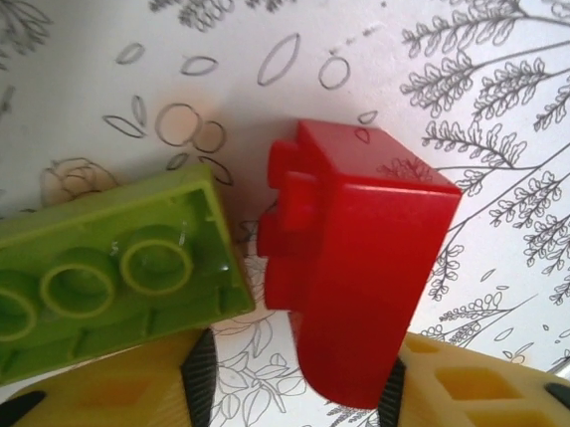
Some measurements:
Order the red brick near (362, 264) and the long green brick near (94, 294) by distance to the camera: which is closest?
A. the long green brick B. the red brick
B
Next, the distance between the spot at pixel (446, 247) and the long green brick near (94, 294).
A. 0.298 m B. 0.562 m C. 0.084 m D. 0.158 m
C
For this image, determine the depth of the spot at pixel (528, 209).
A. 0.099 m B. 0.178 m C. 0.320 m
A
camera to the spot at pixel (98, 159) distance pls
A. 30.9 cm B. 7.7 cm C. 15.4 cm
B
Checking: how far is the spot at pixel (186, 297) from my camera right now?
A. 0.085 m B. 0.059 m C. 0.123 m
A
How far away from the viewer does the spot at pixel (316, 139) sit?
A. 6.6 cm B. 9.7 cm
A
